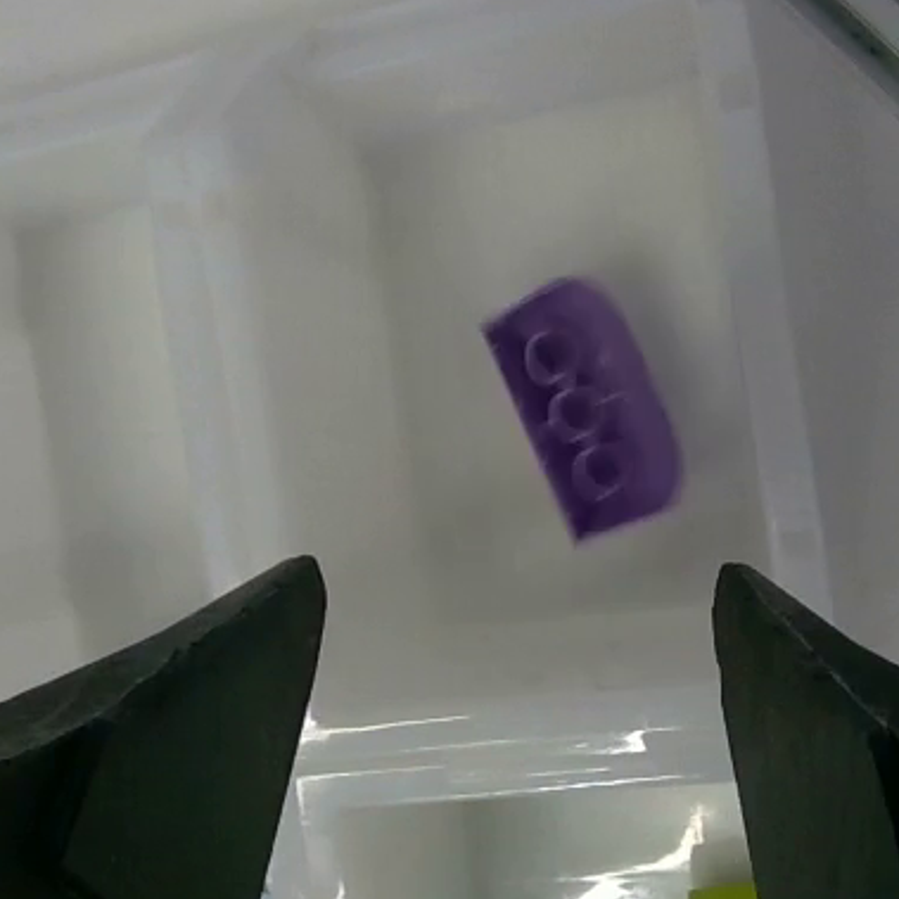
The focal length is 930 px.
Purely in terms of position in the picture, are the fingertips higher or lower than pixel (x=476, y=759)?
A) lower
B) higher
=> B) higher
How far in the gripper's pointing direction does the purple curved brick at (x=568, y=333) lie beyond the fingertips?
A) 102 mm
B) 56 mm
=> A) 102 mm
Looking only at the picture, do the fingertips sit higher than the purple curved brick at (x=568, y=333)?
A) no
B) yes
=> A) no
